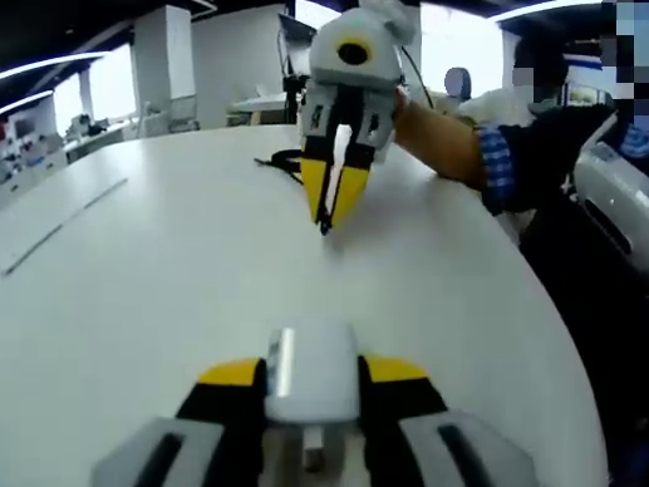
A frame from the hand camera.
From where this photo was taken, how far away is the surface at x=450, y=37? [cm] about 324.5 cm
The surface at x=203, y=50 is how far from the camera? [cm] about 373.9 cm
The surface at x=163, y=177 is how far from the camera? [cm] about 36.8 cm
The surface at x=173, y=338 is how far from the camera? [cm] about 13.1 cm
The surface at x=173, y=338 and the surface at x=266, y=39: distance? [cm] about 520.8 cm
